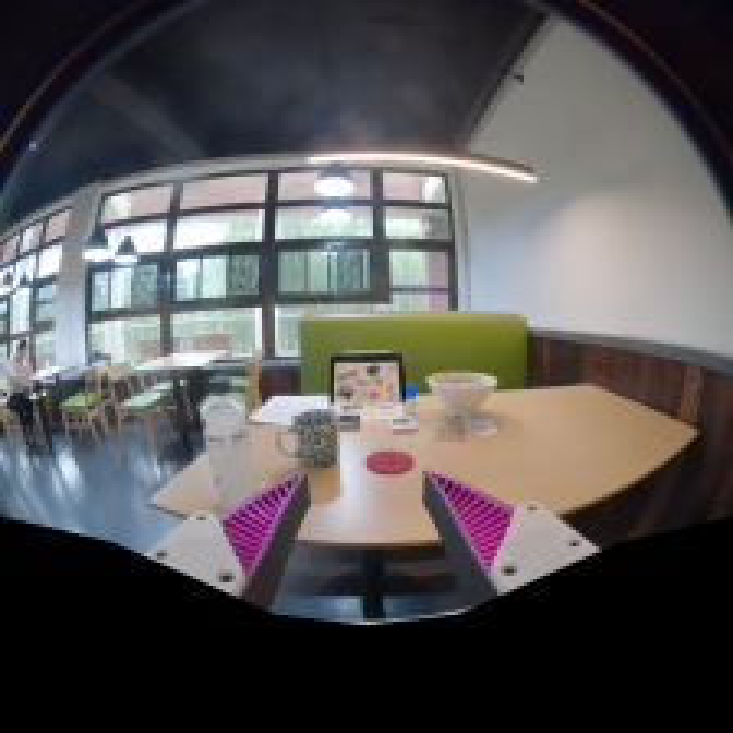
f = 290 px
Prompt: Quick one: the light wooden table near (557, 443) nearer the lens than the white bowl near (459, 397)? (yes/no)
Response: Yes

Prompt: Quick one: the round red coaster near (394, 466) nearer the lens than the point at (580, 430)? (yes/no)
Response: Yes

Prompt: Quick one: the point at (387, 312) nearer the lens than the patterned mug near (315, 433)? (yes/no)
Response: No

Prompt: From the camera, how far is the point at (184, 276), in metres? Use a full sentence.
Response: From where the picture was taken, the point at (184, 276) is about 2.767 metres away.

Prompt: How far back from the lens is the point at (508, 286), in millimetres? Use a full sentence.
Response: The range from the camera to the point at (508, 286) is 2124 millimetres.

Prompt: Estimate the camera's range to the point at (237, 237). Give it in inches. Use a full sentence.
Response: The point at (237, 237) has a depth from the camera of 111.6 inches.

